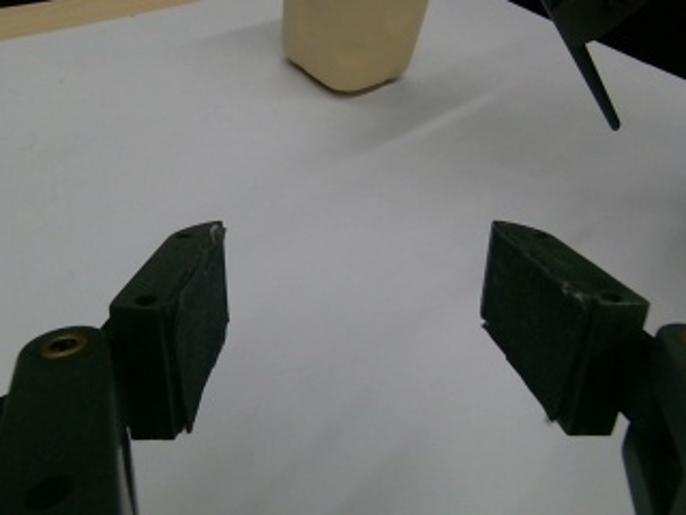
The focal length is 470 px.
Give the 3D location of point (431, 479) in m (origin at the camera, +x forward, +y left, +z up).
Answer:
(0.176, -0.034, -0.084)

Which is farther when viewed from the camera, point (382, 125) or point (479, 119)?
point (479, 119)

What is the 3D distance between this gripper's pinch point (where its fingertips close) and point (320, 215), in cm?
15.4

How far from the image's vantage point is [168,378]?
73mm

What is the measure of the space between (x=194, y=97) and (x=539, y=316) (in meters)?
0.294

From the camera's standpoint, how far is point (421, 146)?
0.321m

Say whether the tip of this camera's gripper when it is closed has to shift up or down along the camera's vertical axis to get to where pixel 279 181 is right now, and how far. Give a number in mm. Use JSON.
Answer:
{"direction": "up", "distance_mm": 40}

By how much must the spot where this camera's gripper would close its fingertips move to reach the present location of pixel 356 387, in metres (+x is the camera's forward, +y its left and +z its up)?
(0.088, -0.005, -0.059)

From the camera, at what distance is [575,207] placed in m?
0.305

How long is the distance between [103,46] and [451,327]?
323mm

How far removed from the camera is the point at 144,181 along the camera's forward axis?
0.255 m

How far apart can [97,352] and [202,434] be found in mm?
118

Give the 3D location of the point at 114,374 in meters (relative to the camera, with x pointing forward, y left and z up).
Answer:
(0.067, 0.033, -0.017)

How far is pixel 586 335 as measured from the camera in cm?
7.6

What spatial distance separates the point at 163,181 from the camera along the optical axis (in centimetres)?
25.8

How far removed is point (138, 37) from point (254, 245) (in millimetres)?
235

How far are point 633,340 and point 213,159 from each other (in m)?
0.248

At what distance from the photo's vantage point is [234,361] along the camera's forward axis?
0.637ft

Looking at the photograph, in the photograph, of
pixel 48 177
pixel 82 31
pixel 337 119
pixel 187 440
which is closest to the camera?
pixel 187 440

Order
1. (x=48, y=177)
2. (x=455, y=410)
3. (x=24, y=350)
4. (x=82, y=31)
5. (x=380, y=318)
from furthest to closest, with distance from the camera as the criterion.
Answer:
(x=82, y=31) > (x=48, y=177) > (x=380, y=318) > (x=455, y=410) > (x=24, y=350)

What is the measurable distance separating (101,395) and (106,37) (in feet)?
1.238

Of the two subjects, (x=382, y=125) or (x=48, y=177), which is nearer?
(x=48, y=177)

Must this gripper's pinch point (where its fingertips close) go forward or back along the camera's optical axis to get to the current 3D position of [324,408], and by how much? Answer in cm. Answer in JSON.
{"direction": "forward", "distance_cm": 8.0}

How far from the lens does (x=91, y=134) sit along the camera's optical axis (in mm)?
275

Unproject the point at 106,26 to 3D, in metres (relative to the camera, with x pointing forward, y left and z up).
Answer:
(0.363, 0.189, 0.184)

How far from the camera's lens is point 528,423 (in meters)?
0.198

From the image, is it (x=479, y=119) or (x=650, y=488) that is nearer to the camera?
(x=650, y=488)
